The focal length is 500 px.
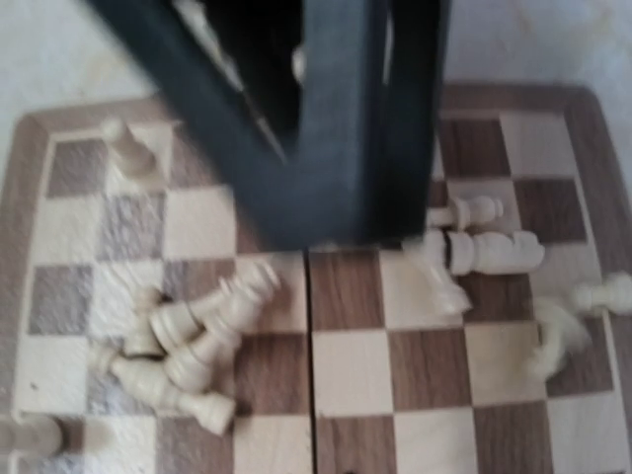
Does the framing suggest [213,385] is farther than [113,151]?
No

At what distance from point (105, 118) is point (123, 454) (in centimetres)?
14.9

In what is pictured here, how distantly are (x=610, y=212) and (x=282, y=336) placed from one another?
0.150 metres

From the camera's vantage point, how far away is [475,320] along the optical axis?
0.187 meters

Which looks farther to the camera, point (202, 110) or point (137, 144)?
point (137, 144)

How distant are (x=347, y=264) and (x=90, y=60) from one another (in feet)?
0.631

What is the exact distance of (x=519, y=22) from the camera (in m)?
0.270

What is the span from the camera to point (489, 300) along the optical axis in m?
0.189

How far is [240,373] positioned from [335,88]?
14.3 cm

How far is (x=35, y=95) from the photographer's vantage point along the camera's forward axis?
261 mm

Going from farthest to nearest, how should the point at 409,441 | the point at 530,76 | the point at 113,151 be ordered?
the point at 530,76
the point at 113,151
the point at 409,441

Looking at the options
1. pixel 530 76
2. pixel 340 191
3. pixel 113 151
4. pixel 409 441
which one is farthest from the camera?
pixel 530 76

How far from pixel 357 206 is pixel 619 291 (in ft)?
0.580

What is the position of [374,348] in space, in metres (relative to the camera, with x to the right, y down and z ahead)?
(0.024, 0.041, 0.184)

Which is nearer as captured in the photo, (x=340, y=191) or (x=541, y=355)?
(x=340, y=191)

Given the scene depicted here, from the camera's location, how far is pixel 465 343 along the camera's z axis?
7.25 inches

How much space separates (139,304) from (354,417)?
0.092 metres

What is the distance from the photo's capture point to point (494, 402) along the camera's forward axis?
0.577 ft

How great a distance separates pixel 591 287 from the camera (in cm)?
19.0

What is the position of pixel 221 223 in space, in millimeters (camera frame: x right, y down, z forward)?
(-37, -6, 204)

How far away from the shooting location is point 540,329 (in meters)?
0.185

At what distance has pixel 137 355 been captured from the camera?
0.583 feet

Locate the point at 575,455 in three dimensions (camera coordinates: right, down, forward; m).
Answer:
(0.099, 0.082, 0.168)
